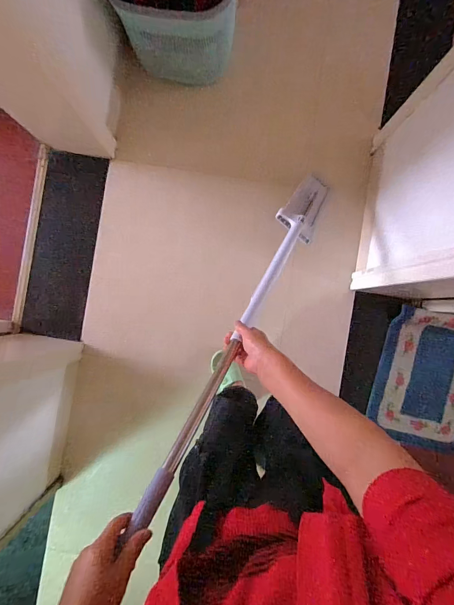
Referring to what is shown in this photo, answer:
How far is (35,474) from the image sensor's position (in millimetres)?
1074

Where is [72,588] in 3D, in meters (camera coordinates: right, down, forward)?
(-0.164, 0.303, 0.341)

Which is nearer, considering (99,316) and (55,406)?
(55,406)

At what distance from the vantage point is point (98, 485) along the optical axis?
128.2cm

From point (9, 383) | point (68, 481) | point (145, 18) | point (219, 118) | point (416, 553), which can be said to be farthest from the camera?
point (219, 118)

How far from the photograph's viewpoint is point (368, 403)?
123.3cm

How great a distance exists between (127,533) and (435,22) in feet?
6.290

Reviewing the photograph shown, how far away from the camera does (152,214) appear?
135.9cm

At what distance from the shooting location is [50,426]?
1.143m

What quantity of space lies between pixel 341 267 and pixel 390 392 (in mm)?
517

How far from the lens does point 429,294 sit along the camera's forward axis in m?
1.120

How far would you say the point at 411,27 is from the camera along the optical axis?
1.365m

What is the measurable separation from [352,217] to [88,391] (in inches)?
49.04

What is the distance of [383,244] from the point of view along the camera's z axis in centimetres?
103.7

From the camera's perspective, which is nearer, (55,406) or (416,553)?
(416,553)

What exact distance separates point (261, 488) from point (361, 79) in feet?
4.844

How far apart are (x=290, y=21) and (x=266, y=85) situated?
25.8 centimetres

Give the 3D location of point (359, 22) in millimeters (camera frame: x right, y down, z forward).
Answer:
(503, -1064, 1227)

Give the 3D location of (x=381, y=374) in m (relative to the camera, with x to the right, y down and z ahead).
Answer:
(0.591, 0.276, 1.236)

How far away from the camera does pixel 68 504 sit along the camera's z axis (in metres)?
1.233

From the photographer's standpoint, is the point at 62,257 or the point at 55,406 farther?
the point at 62,257

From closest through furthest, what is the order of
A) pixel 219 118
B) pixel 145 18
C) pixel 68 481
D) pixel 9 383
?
pixel 9 383, pixel 145 18, pixel 68 481, pixel 219 118

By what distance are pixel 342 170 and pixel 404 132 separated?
35.0cm
